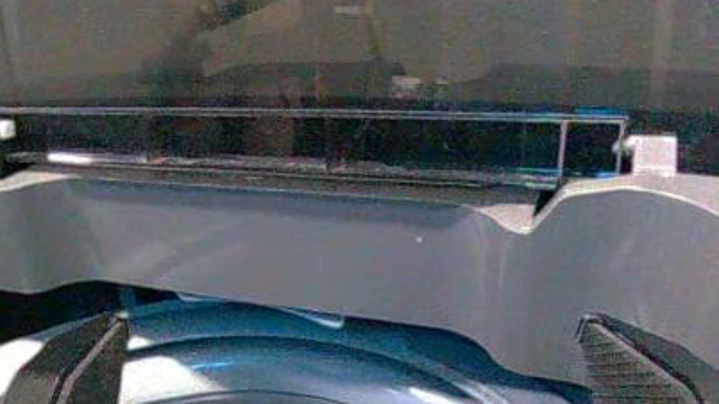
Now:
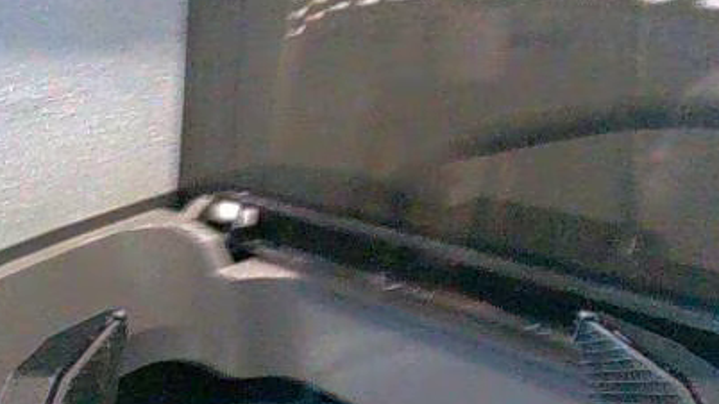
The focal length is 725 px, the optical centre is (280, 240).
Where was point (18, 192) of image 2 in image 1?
out of view
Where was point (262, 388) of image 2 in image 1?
[70, 304]
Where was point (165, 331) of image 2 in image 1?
out of view
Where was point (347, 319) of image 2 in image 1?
[127, 206]
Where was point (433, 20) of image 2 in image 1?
out of view
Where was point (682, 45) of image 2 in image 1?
out of view
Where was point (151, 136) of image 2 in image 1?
out of view
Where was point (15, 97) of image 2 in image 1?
out of view
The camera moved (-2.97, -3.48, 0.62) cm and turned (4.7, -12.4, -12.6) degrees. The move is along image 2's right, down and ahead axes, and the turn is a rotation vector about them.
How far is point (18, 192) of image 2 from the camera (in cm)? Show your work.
In image 1: out of view, so can't triangulate
Depth ≈ 54.9 cm
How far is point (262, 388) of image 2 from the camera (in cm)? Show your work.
In image 1: (70, 304)
Lens distortion: small
Corrected for the turn = (70, 304) rotated by (-4.7, 12.4, 12.6) degrees = (215, 331)
Disparity in y = 331 − 388 = -57 px
Pixels from centre = 331 − 240 = 91 px
Depth = (focal length × move down − pixels from centre × move ahead) ÷ disparity = (725 × (-3.48) − 91 × 0.62) ÷ (-57) = (-2523 − 56.42) ÷ (-57) = -2579.42 ÷ (-57) = 45.3 cm
